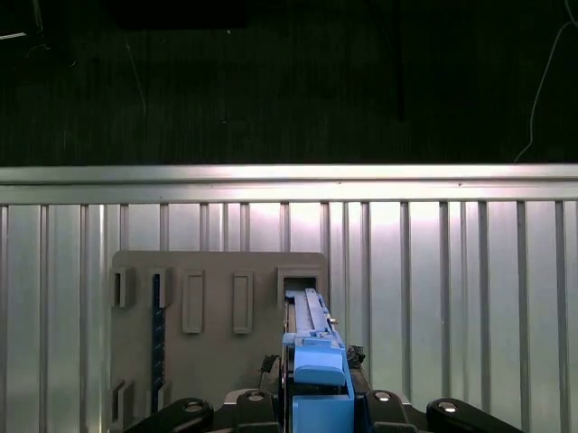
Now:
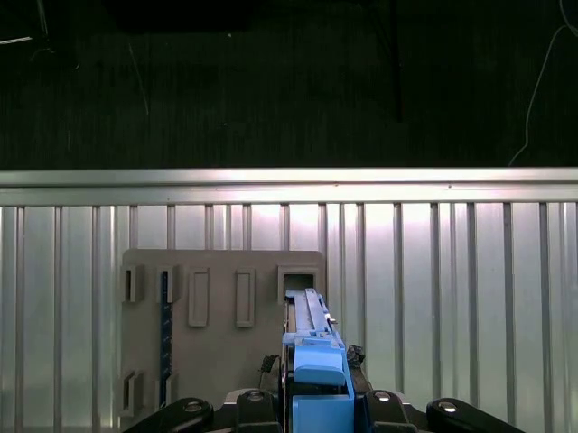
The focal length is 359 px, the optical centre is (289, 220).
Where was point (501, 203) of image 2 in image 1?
[515, 201]
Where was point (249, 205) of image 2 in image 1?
[247, 203]
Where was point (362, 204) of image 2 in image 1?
[367, 202]
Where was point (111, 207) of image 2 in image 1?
[100, 206]
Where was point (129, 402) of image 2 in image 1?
[118, 415]
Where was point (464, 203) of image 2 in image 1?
[476, 201]
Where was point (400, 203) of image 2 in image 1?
[407, 201]
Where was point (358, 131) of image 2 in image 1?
[359, 129]
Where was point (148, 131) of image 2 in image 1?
[145, 129]
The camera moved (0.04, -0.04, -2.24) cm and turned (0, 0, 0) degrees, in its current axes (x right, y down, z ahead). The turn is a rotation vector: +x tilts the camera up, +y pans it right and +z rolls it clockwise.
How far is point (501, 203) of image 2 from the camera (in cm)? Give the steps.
Match in image 1: (515, 201)
Lens distortion: small
With the camera's turn undone = (515, 201) rotated by (0, 0, 0) degrees = (515, 201)
Shift in x = 515 - 501 = 14 px
Pixels from centre = 515 - 289 = 226 px
Depth = (focal length * move right - pixels from centre * move ahead) / shift = (359 * 0.04 - 226 * (-2.24)) / 14 = (14.36 - (-506.24)) / 14 = 520.6 / 14 = 37.2 cm
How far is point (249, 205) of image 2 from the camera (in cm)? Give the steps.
Match in image 1: (247, 203)
Lens distortion: small
With the camera's turn undone = (247, 203) rotated by (0, 0, 0) degrees = (247, 203)
Shift in x = 247 - 249 = -2 px, too small to triangulate
Depth by eye ≈ 37.6 cm
